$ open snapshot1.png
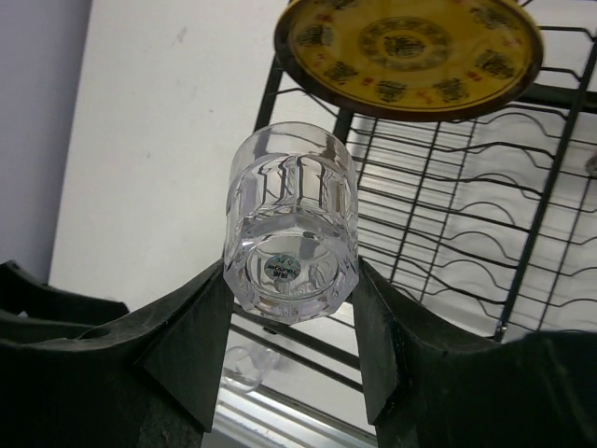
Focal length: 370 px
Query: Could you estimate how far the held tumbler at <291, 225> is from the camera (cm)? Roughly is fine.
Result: 12
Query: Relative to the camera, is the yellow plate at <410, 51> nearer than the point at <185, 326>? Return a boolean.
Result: False
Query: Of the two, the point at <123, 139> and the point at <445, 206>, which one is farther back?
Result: point at <123, 139>
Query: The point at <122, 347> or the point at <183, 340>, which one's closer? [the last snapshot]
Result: point at <122, 347>
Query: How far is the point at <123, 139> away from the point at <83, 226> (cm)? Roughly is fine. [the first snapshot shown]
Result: 20
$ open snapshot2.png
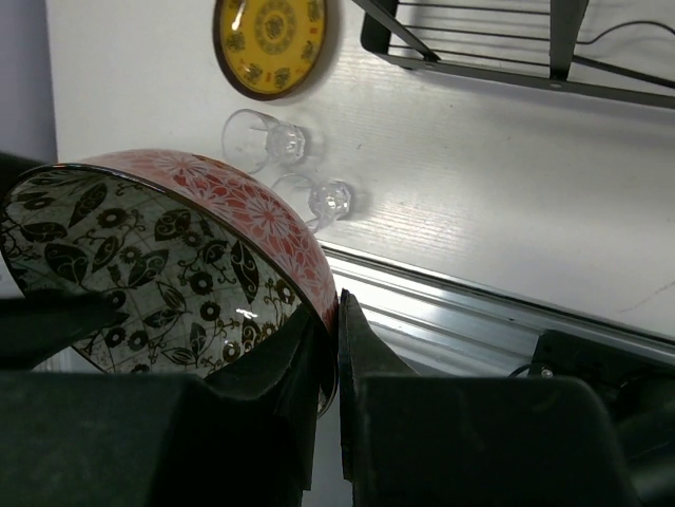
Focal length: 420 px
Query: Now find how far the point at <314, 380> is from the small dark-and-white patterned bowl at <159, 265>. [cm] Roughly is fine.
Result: 10
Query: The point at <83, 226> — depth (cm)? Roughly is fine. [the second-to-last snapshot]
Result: 73
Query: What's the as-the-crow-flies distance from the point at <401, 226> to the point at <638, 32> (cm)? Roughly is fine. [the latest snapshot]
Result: 24
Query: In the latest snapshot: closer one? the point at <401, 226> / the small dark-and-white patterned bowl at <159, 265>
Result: small dark-and-white patterned bowl at <159, 265>
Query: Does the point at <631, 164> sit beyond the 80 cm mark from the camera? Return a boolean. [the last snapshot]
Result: False
